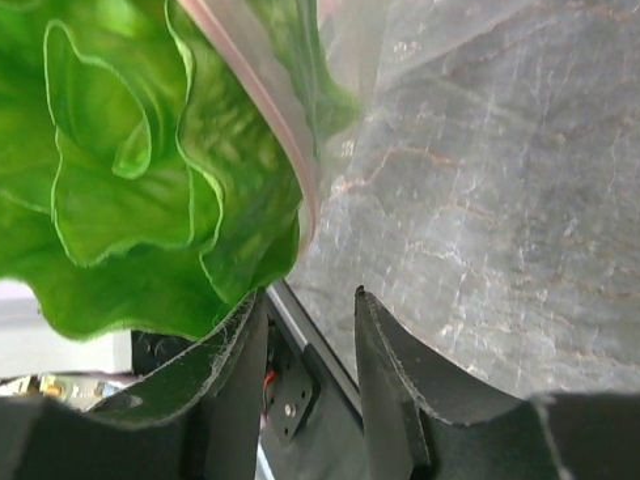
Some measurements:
> Tell me: the surface at (402, 86) or the surface at (483, 234), which is nearer the camera? Reply in plain English.
Between the surface at (483, 234) and the surface at (402, 86), the nearer to the camera turns out to be the surface at (483, 234).
> Which object, the surface at (530, 122) or the surface at (378, 317), has more distance to the camera? Reply in plain English.
Comparing the surface at (378, 317) and the surface at (530, 122), the more distant object is the surface at (530, 122).
> Verify: the surface at (333, 284) has smaller depth from the camera than the surface at (545, 12).
nope
